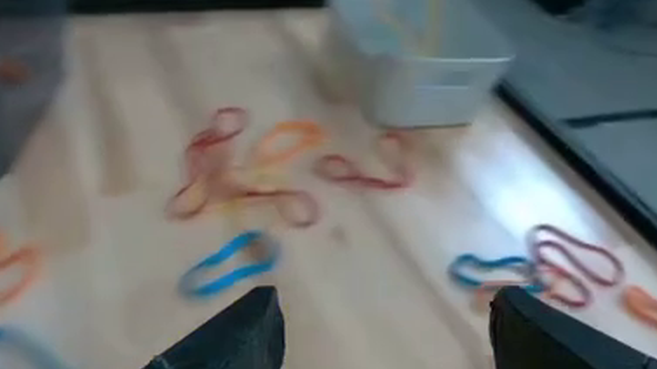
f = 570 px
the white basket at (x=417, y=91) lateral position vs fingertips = Right by 6.0 cm.
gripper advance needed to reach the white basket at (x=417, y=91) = 44.2 cm.
